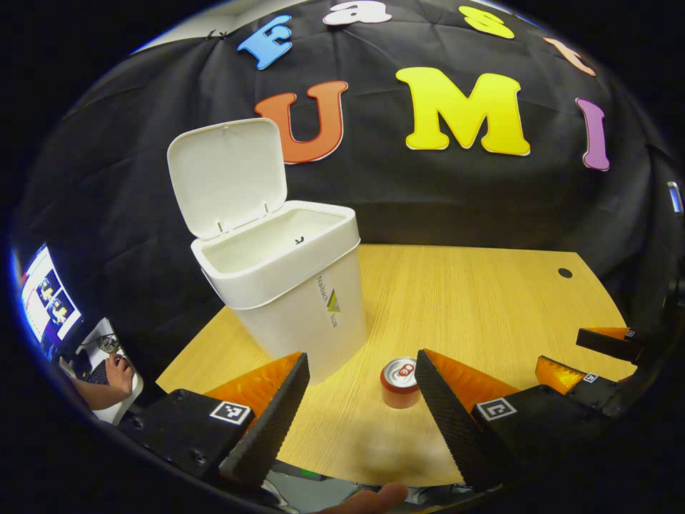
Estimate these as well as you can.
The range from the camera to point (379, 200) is 585 mm.
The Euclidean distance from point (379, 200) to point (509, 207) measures 367 mm.
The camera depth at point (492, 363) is 284 mm.
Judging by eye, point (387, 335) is 408 mm from the camera.
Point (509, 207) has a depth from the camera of 485 mm.
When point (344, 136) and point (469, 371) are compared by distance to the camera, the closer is point (469, 371).
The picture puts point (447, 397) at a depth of 79 mm.
